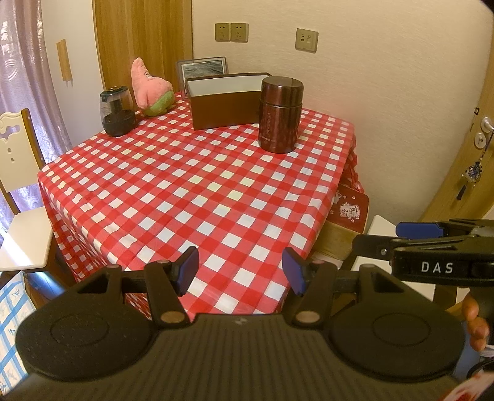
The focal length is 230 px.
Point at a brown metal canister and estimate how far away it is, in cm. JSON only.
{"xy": [282, 93], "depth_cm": 51.0}
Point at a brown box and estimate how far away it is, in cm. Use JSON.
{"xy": [222, 101], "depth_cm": 66.5}
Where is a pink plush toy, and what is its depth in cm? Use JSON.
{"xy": [153, 92], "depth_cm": 72.7}
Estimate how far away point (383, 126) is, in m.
0.757
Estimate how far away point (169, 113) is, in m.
0.815
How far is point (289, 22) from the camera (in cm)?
68.8
